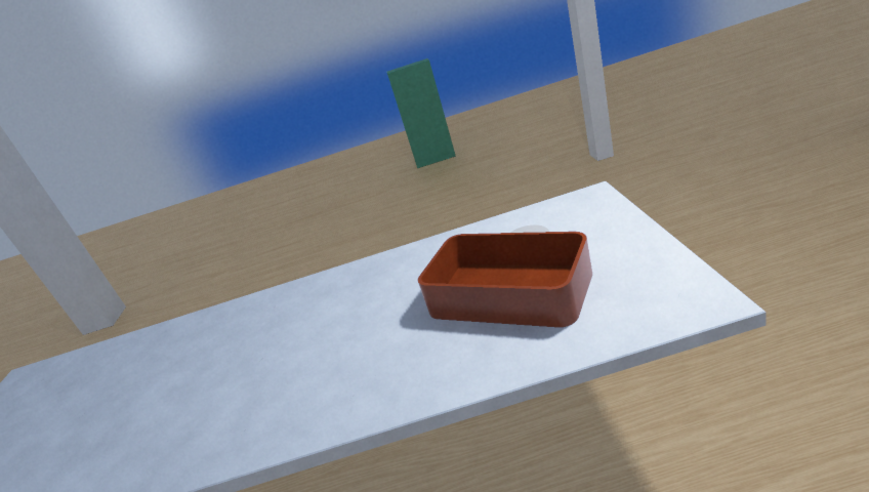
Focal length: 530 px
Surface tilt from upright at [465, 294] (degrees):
0 degrees
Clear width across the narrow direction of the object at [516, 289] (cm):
16.7 centimetres
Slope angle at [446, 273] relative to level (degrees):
89 degrees
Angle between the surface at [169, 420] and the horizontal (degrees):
0 degrees
